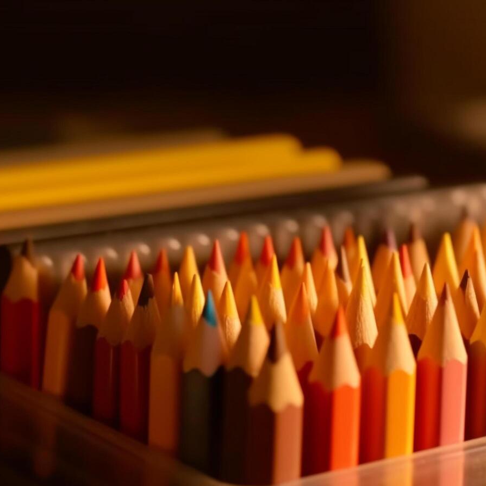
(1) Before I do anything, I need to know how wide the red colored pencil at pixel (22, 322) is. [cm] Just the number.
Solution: 0.7
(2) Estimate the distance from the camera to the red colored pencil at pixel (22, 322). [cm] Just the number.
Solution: 37.5
